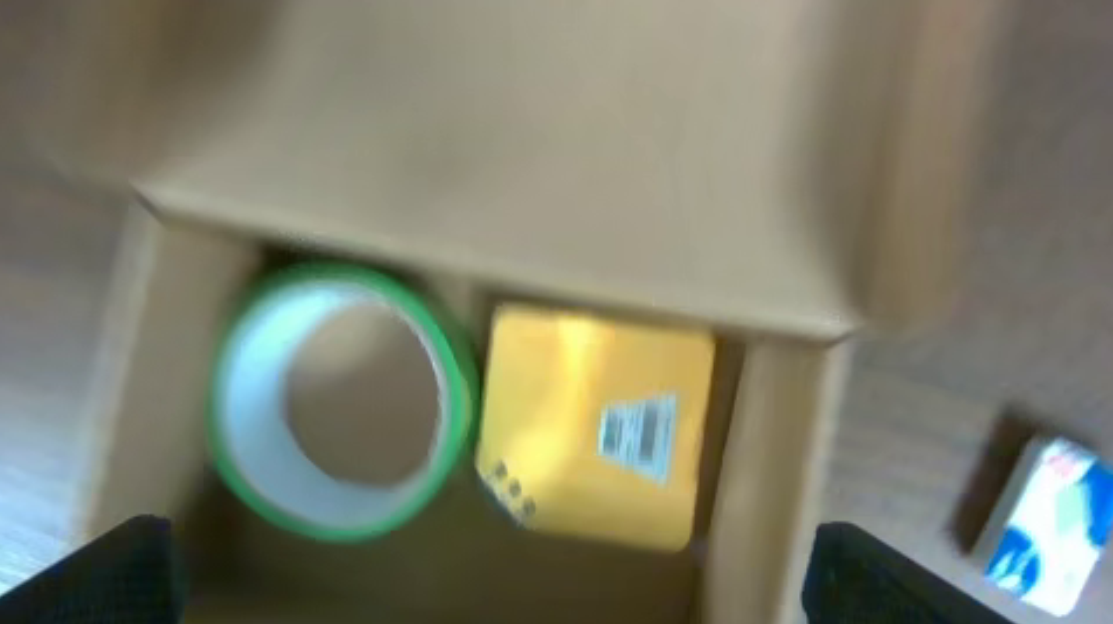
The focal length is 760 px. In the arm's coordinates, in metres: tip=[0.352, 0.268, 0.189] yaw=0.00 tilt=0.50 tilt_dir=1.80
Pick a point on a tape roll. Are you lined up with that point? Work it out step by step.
Tape roll: at (323, 508)
Going straight down, the gripper lands at: (560, 401)
Offset right in the picture ≈ -0.080 m
Offset up in the picture ≈ -0.036 m
Picture right, in the arm's axes = (cos(yaw), sin(yaw)) = (cos(0.00), sin(0.00)) = (1.000, 0.000)
Picture up, in the arm's axes = (-sin(yaw), cos(yaw)) = (0.000, 1.000)
Move = offset right * picture right + offset up * picture up = -0.080 * (1.000, 0.000) + (-0.036) * (0.000, 1.000) = (-0.080, -0.036) m
New position = tip + move = (0.352, 0.268) + (-0.080, -0.036) = (0.272, 0.232) m
Length of the move = sqrt((-0.080)^2 + (-0.036)^2) = 0.088 m
Lined up (within 0.02 m)? 0.088 >= 0.02, so no
